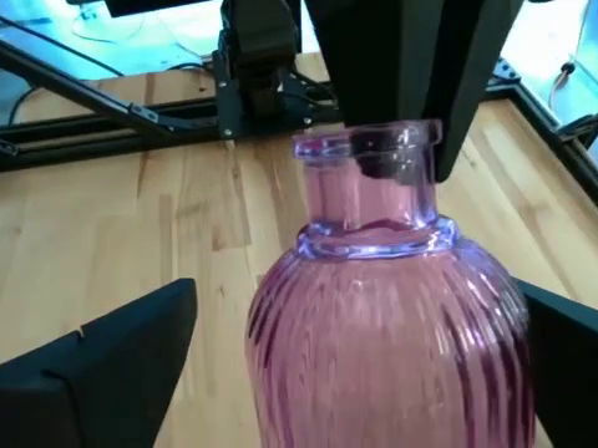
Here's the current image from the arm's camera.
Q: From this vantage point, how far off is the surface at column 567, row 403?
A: 7.8 centimetres
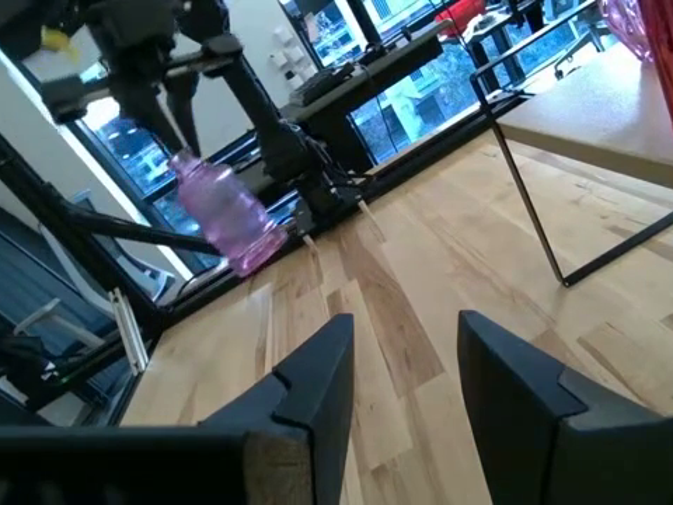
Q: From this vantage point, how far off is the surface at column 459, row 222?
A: 53.4 centimetres
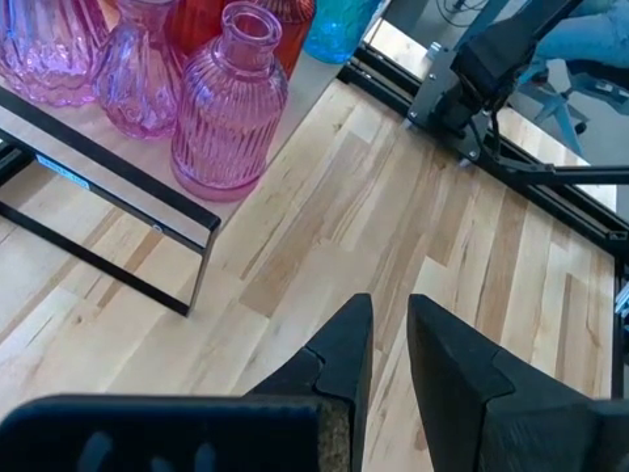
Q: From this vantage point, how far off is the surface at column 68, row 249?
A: 40.9 centimetres
